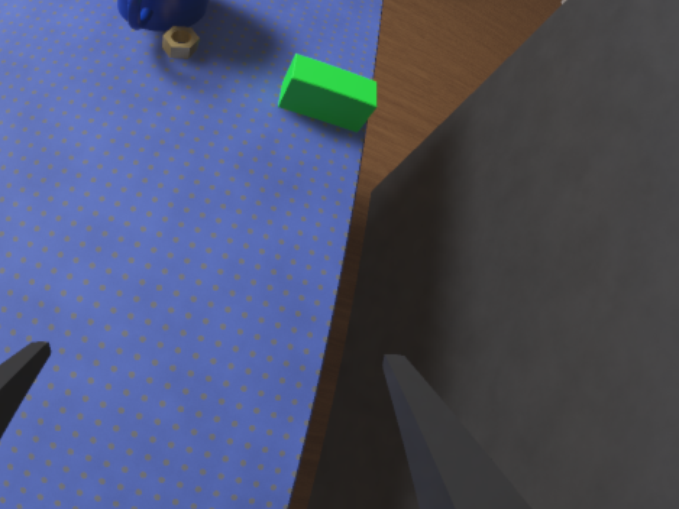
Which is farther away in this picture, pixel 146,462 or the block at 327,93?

block at 327,93

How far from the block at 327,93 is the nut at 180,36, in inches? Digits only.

5.2

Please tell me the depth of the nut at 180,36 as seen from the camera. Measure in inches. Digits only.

12.1

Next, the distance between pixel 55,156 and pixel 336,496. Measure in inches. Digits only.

31.4

